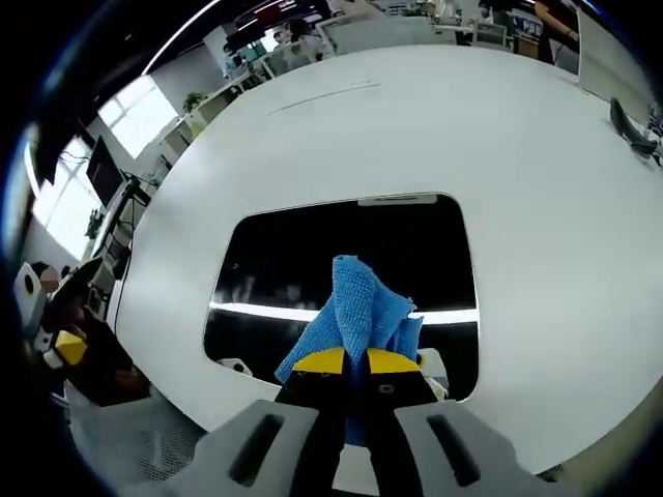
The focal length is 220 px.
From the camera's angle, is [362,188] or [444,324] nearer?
[444,324]

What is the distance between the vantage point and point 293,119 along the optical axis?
13.48 inches

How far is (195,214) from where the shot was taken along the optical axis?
0.951 feet

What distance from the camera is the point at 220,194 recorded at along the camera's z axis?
289 mm

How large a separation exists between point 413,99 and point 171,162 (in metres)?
5.28

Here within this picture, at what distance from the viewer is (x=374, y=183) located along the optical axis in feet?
0.66

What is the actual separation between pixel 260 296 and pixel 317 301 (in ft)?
0.18

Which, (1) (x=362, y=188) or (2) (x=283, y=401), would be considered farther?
(1) (x=362, y=188)

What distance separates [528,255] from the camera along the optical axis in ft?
0.41

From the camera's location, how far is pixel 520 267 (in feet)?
0.41

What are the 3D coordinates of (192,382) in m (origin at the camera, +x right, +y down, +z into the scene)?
(-0.154, 0.133, 0.154)

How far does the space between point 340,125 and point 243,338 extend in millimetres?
294

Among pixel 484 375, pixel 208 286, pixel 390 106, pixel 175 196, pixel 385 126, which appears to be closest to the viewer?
pixel 484 375

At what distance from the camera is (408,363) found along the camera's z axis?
0.09 m

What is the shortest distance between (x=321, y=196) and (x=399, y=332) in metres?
0.15

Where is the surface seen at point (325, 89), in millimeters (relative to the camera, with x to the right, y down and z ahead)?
(-38, -373, 396)

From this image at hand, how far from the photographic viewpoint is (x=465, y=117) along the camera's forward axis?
0.22m

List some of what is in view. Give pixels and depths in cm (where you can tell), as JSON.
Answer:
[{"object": "blue cleaning cloth", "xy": [357, 311], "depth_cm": 10.9}, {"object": "dark rectangular mirror", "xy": [311, 269]}]
